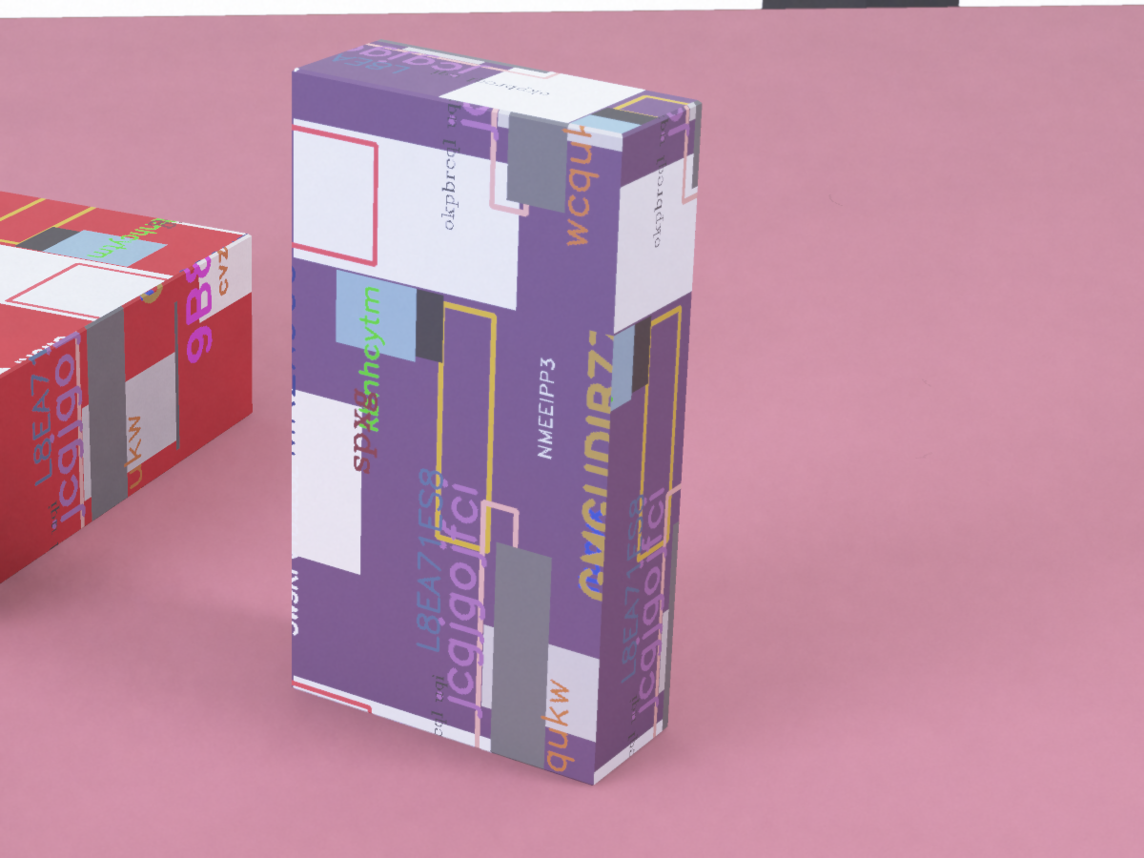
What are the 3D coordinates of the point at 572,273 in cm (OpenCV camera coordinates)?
(0.0, -3.6, 67.3)

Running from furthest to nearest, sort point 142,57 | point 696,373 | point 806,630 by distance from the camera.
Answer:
point 142,57, point 696,373, point 806,630

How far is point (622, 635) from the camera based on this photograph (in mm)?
712

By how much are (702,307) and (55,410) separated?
0.305 metres

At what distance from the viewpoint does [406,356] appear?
706mm

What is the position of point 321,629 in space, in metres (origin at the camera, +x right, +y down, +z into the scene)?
(-0.065, 0.052, 0.748)

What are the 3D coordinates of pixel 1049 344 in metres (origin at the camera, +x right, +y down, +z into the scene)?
(0.171, -0.030, 1.030)

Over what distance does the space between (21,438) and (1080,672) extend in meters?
0.302

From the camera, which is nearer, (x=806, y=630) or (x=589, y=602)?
(x=589, y=602)

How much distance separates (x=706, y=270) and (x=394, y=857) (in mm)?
452

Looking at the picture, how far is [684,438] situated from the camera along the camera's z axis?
0.935 metres

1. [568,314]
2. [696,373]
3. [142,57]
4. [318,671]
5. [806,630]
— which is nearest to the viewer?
[568,314]

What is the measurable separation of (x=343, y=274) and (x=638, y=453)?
0.281 feet

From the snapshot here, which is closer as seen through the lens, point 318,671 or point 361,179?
point 361,179

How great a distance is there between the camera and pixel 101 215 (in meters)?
0.928

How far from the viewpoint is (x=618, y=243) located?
66.4cm

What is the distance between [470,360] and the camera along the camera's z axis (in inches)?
27.41

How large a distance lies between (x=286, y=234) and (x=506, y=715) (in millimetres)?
427

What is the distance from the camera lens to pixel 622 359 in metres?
0.678

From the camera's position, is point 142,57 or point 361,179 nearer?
point 361,179

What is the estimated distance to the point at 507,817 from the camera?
702 mm

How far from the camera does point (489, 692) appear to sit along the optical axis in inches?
28.55

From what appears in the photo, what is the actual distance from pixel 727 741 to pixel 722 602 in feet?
0.273
